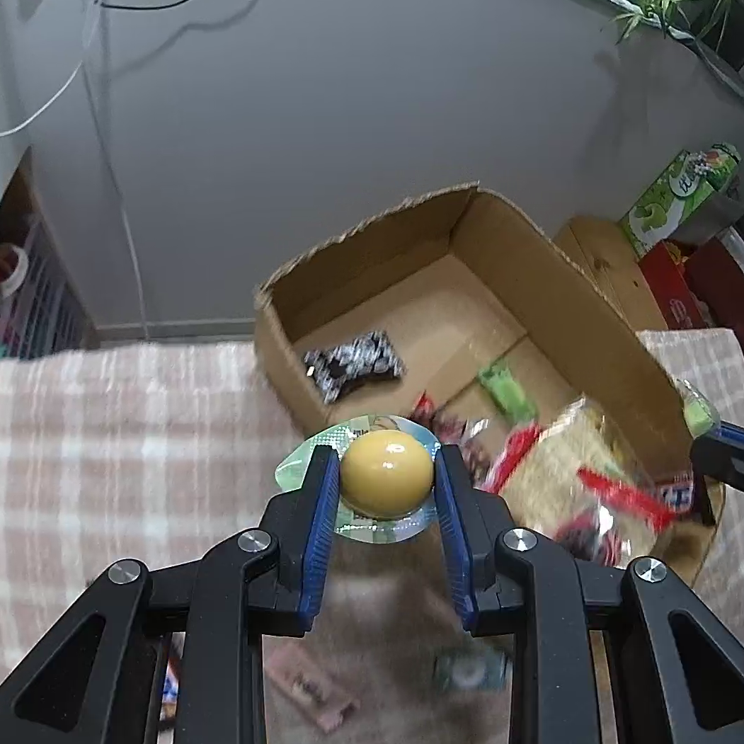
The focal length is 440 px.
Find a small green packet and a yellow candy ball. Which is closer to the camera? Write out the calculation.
Small green packet: pixel (499, 381), depth ≈ 25.4 cm
Yellow candy ball: pixel (385, 468), depth ≈ 11.5 cm
Depths: 11.5 < 25.4
Closer to the camera: yellow candy ball
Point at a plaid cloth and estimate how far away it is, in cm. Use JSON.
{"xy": [145, 474], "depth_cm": 18.3}
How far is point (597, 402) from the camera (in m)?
0.27
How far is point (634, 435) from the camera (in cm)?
25.4
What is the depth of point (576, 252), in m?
0.81
